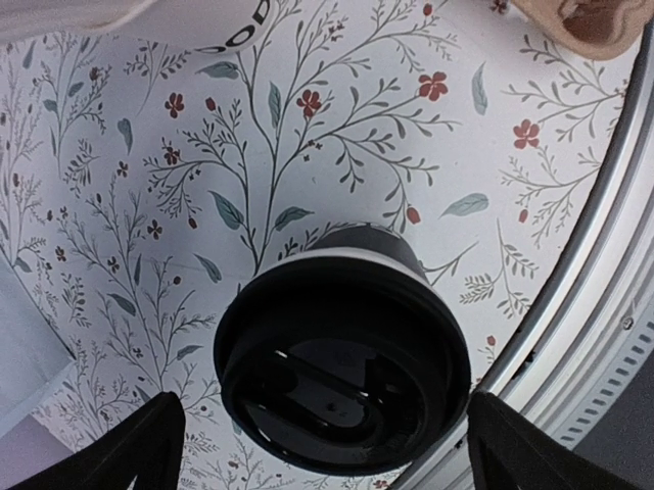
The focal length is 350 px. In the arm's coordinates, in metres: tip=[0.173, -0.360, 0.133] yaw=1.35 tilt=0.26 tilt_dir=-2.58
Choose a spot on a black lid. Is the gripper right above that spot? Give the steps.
Black lid: at (343, 364)
Spot straight below the gripper: (326, 410)
Gap right in the image ≈ 0.005 m
Gap up in the image ≈ 0.019 m
Image right, in the arm's axes = (cos(yaw), sin(yaw)) = (cos(1.35), sin(1.35)) = (0.219, 0.976)
Image up, in the arm's axes = (-sin(yaw), cos(yaw)) = (-0.976, 0.219)
Move = gap right × image right + gap up × image up = 0.005 × (0.219, 0.976) + 0.019 × (-0.976, 0.219) = (-0.017, 0.009) m
New position = tip + move = (0.173, -0.360) + (-0.017, 0.009) = (0.156, -0.351) m
Length of the move = √((-0.017)² + 0.009²) = 0.019 m
Lined up (within 0.02 m)? 0.019 < 0.02, so yes
